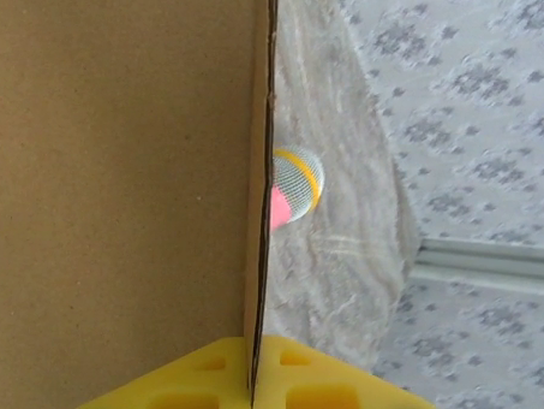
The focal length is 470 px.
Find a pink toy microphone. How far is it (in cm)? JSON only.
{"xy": [298, 171], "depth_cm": 30.8}
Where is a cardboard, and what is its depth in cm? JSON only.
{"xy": [66, 51], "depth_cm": 12.6}
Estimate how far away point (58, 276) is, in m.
0.126
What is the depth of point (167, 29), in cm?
12.3
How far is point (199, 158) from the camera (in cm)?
11.9
